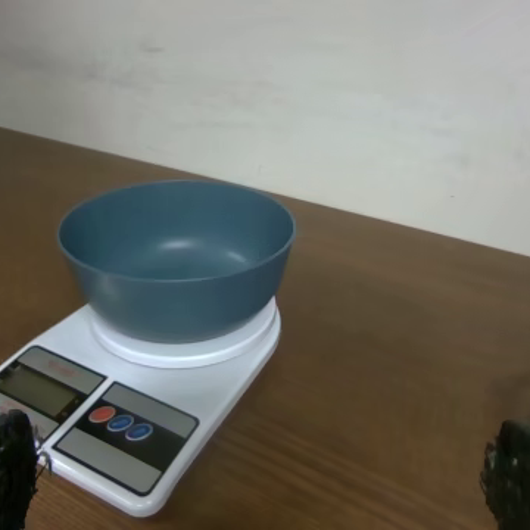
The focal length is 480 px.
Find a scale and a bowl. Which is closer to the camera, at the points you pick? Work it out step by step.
Scale: at (127, 399), depth ≈ 30.4 cm
Bowl: at (175, 245), depth ≈ 42.4 cm
Comparison: 30.4 < 42.4
Closer to the camera: scale
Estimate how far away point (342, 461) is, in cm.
30.0
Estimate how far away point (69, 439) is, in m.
0.280
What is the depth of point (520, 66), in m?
0.498
